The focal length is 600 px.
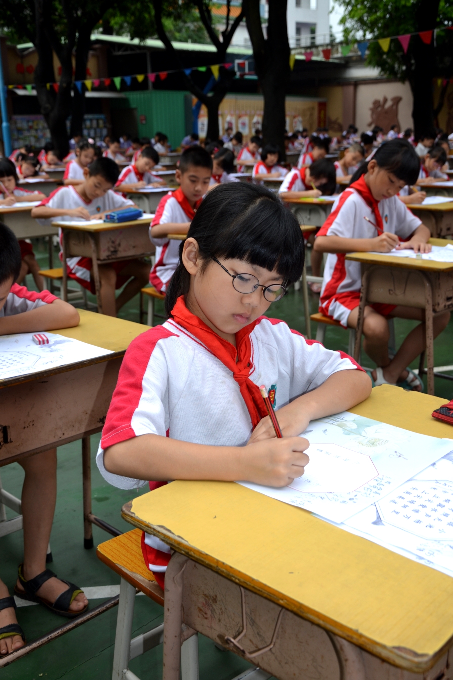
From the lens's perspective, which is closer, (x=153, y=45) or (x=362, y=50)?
(x=362, y=50)

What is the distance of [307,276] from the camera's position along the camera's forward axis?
4.12 m

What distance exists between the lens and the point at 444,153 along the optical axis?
7.20m

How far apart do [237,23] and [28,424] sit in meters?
11.8

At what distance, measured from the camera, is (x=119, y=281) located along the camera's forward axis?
401 cm

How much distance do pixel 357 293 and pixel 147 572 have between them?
198cm

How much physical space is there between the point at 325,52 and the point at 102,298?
7.84m

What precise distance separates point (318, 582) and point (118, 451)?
39cm

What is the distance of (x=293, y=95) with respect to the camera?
23.9m

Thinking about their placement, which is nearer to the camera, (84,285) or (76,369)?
(76,369)

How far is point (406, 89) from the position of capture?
871 inches

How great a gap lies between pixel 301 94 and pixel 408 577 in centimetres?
2665

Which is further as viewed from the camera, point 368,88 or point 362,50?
point 368,88

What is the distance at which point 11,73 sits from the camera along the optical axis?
57.2 feet

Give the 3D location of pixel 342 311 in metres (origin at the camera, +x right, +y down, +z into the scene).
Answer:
(0.53, -0.13, 2.75)

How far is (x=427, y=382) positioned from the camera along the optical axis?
257 centimetres

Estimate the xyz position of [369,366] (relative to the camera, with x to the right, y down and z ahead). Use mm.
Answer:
(801, 148, 3375)

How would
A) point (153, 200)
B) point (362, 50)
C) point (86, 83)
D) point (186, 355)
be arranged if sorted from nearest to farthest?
point (186, 355)
point (153, 200)
point (362, 50)
point (86, 83)

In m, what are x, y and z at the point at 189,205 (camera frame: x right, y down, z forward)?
(-0.22, -0.80, 3.57)

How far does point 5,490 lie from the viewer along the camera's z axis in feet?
6.85

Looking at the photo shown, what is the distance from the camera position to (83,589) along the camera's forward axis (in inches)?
67.6

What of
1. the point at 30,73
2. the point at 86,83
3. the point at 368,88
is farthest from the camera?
the point at 368,88

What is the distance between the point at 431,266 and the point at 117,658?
179cm
